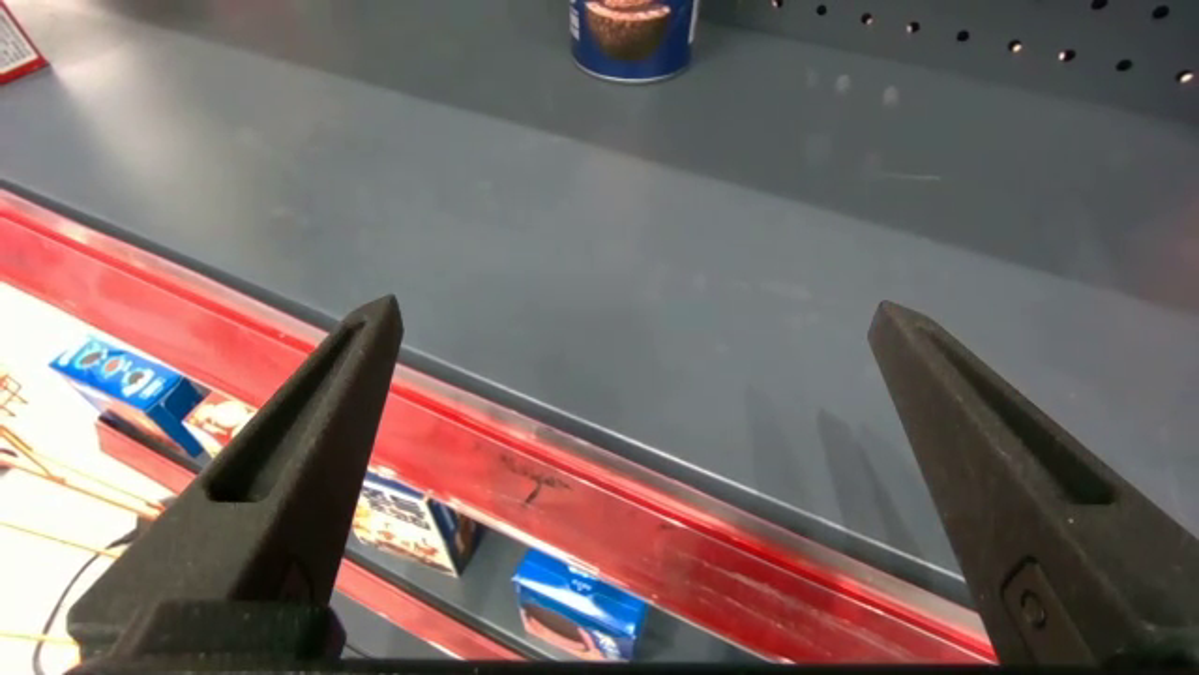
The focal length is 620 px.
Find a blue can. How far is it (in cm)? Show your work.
Position in the image: (630, 34)
Edge pixels: (572, 41), (692, 41)
Span in pixels = 692 − 572 = 120 px
Actual span ≈ 5.6 cm
Distance from the camera = focal length × actual span / span in pixels = 620 × 5.6 / 120 = 28.9 cm
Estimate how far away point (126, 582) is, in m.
0.066
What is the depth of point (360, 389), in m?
0.103
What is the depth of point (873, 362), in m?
0.191
